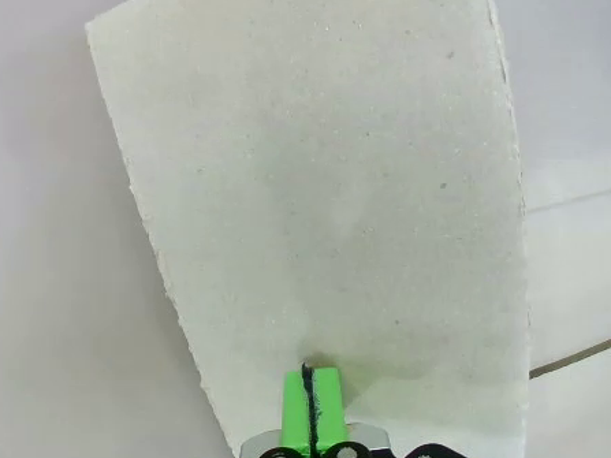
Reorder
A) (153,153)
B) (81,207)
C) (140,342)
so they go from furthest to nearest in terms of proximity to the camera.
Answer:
(140,342), (81,207), (153,153)

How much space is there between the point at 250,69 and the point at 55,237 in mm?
148

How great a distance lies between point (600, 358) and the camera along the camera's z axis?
0.255m

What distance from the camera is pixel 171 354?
243 millimetres

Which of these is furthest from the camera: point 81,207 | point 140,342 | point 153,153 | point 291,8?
point 140,342

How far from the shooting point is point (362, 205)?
131mm

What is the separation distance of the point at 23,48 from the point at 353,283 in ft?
0.586

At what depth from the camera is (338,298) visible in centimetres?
14.2

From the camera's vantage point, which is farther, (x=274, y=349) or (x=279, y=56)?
(x=274, y=349)

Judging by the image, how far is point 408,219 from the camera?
128 mm

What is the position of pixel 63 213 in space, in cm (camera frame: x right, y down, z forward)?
(-11.4, -0.8, 21.6)

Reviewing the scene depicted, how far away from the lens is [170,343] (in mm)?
240

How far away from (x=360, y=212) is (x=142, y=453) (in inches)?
8.72

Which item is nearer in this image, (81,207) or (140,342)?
(81,207)

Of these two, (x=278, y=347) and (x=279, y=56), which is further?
(x=278, y=347)

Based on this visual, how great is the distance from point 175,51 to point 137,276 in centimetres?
12.9

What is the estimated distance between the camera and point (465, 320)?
0.433ft

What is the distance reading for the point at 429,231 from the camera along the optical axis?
12.8cm

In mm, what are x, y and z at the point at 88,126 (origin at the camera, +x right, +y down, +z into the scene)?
(-96, -47, 204)

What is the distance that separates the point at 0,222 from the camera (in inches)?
8.49

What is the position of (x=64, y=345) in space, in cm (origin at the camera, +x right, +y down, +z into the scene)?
(-12.8, 6.2, 23.9)

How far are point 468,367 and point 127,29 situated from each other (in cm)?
14.1

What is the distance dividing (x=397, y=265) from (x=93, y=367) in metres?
0.189
